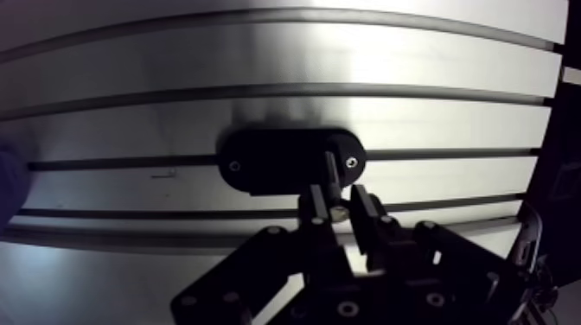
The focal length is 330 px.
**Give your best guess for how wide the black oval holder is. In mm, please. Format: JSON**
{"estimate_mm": 45}

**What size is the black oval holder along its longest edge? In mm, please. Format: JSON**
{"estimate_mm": 104}

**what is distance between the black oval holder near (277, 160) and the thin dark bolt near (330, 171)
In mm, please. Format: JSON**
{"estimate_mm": 47}

